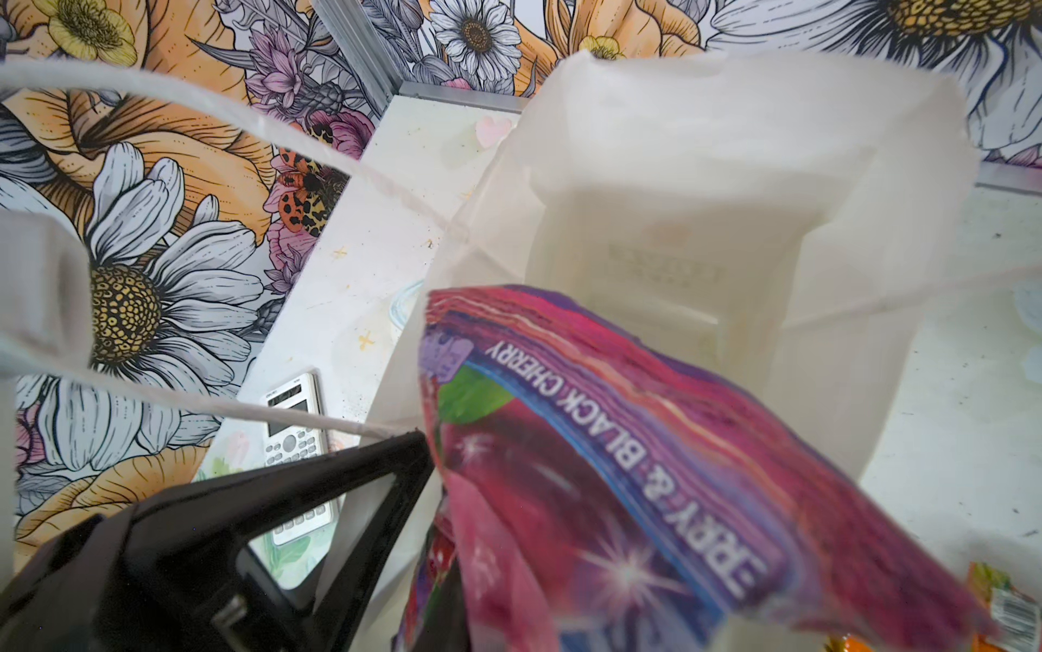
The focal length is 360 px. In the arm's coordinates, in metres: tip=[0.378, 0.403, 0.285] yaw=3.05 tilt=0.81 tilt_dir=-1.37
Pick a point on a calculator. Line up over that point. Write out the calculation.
Calculator: pixel (291, 442)
Going straight down, the gripper lands at: (588, 489)
Gap right in the image ≈ -0.338 m
Gap up in the image ≈ 0.046 m
Image right, in the arm's axes = (cos(yaw), sin(yaw)) = (cos(3.05), sin(3.05)) = (-0.996, 0.091)
Image up, in the arm's axes = (-sin(yaw), cos(yaw)) = (-0.091, -0.996)
Move = gap right × image right + gap up × image up = -0.338 × (-0.996, 0.091) + 0.046 × (-0.091, -0.996) = (0.332, -0.077) m
New position = tip + move = (0.378, 0.403) + (0.332, -0.077) = (0.710, 0.326) m
Length of the move = √(0.332² + (-0.077)²) = 0.341 m
Lined up to begin with (within 0.02 m)? 0.341 ≥ 0.02, so no
